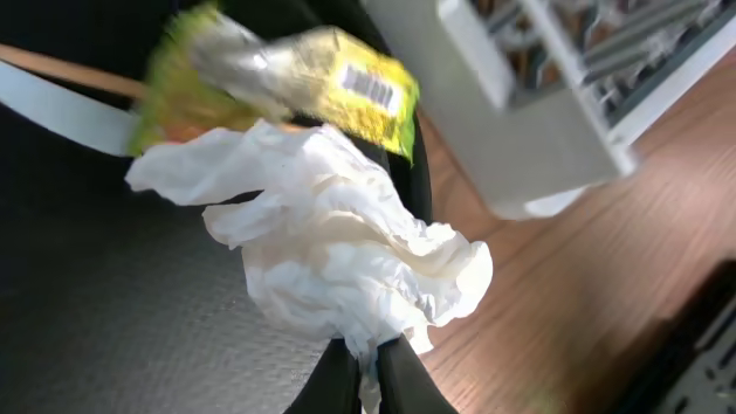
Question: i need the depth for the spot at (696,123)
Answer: 31.5 centimetres

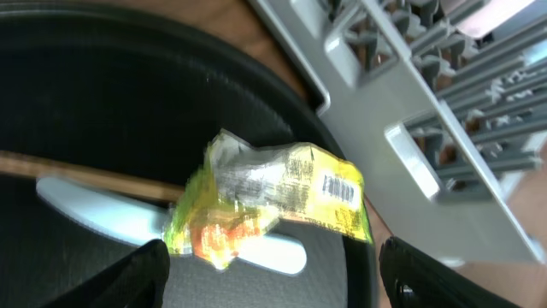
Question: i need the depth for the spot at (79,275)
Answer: 16.0 centimetres

